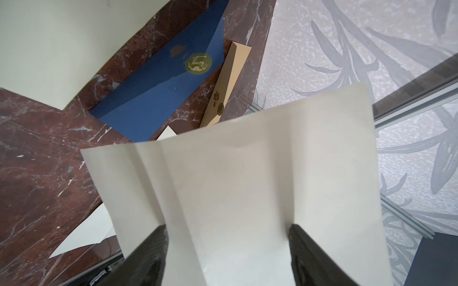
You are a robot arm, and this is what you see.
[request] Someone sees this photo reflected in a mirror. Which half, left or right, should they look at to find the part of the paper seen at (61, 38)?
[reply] right
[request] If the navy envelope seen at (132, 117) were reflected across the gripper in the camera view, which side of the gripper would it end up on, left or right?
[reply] right
